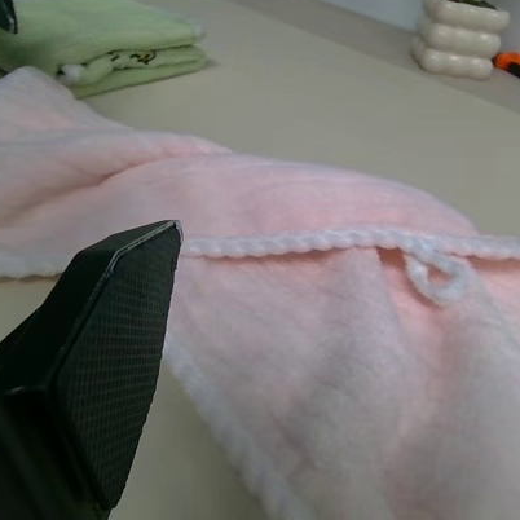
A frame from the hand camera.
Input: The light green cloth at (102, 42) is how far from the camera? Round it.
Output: 37 cm
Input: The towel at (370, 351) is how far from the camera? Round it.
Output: 20 cm
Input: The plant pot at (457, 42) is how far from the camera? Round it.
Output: 59 cm
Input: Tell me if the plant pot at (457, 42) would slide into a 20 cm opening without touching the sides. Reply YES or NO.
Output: YES
